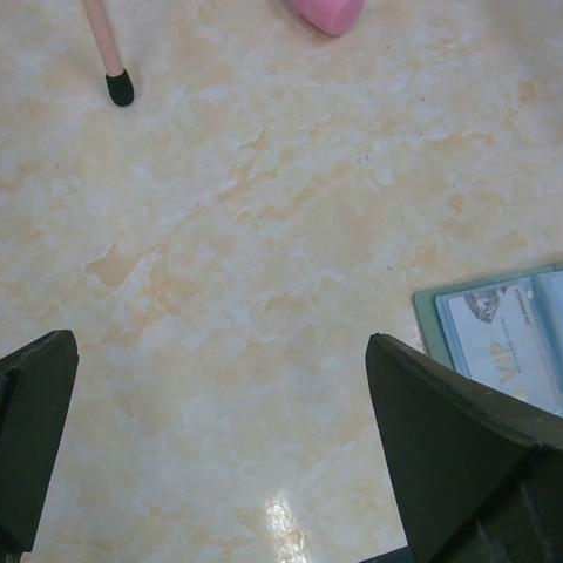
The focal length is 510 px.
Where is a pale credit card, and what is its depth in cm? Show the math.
Location: (496, 331)
Endpoints: (466, 366), (542, 343)
Size in the image = √((542 - 466)² + (366 - 343)²) = 79 px
Real size ≈ 5.4 cm
Distance from the camera = focal length · real size / size in the image = 510 · 5.4 / 79 = 34.9 cm
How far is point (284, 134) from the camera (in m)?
0.398
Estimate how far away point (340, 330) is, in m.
0.360
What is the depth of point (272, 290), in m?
0.369
